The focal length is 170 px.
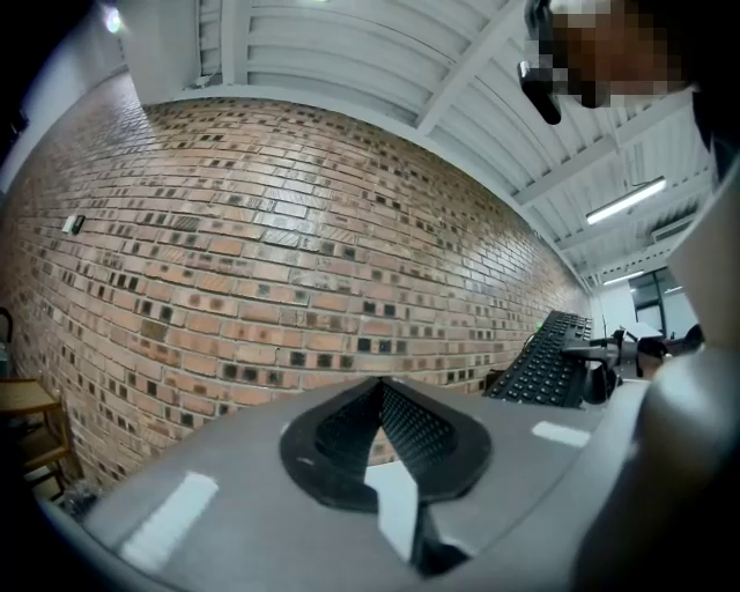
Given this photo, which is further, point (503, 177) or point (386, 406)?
point (503, 177)

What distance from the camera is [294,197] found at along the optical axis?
1.856 ft

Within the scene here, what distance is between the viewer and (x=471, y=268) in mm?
844

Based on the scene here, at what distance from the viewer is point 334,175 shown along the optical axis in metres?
0.659

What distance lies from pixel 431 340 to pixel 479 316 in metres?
0.338

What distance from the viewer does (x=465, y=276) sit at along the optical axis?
2.652ft

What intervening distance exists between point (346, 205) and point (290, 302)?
428mm

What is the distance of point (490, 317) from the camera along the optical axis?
0.824 metres

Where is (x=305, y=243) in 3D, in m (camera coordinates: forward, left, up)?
(0.545, 0.229, 0.164)

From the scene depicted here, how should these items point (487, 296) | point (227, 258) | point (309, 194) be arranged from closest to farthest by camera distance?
1. point (227, 258)
2. point (309, 194)
3. point (487, 296)

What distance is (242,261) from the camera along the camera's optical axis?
453 mm

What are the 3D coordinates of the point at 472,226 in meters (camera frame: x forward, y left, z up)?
(0.961, -0.606, 0.414)

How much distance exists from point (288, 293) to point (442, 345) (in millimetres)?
593

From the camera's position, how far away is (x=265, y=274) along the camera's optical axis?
47.4 cm

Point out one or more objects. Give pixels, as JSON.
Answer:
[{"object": "keyboard", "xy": [544, 360]}]

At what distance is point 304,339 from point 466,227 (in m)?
1.018

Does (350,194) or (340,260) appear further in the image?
(350,194)

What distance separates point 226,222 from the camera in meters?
0.452
